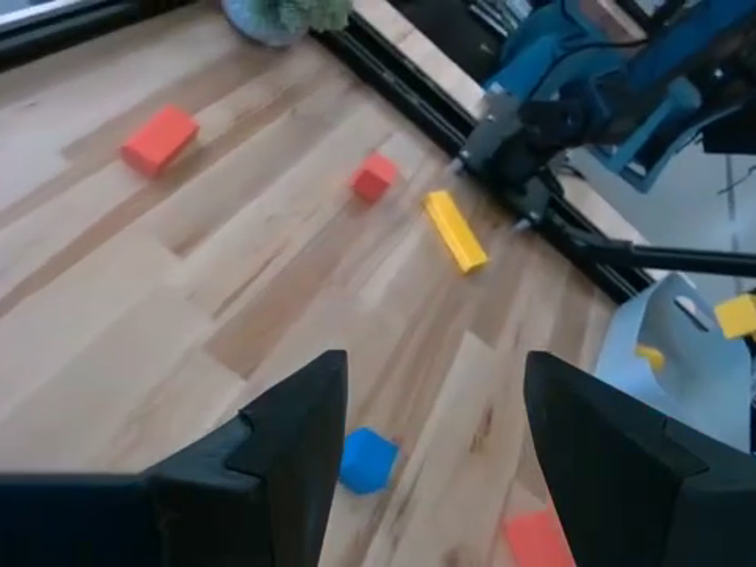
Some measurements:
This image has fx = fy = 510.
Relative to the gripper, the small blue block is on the left.
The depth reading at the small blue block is 34.0 cm.
